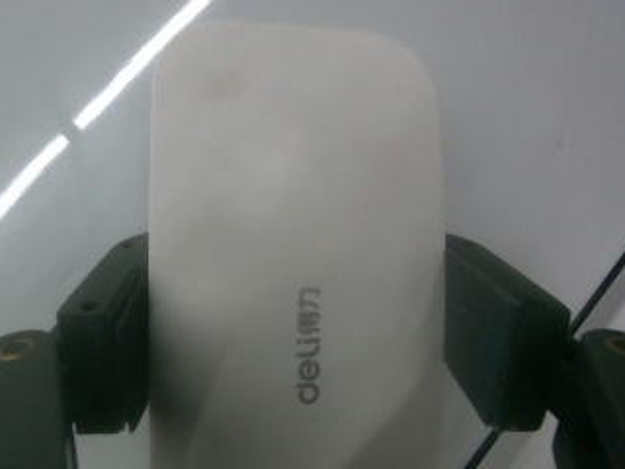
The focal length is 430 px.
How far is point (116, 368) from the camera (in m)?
0.069
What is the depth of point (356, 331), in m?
0.085
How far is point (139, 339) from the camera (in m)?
0.079
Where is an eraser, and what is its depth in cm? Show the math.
Position in the image: (297, 243)
Edge pixels: (151, 245), (444, 245)
Apparent size = 444 - 151 = 293 px
Actual size: about 6.1 cm
Depth = focal length * actual size / apparent size = 430 * 6.1 / 293 = 9.0 cm
